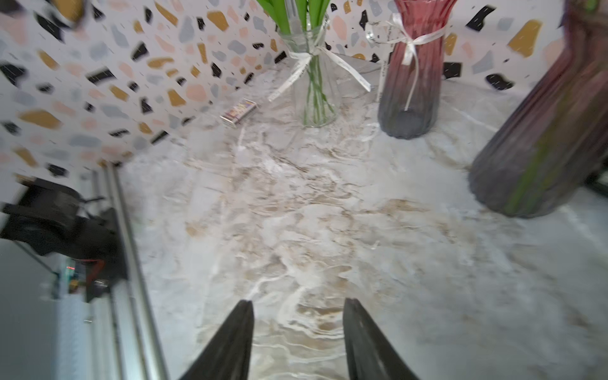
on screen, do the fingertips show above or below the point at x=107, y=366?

Above.

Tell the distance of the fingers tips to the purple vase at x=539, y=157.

30.0 centimetres.

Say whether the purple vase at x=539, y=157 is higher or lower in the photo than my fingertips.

Higher.

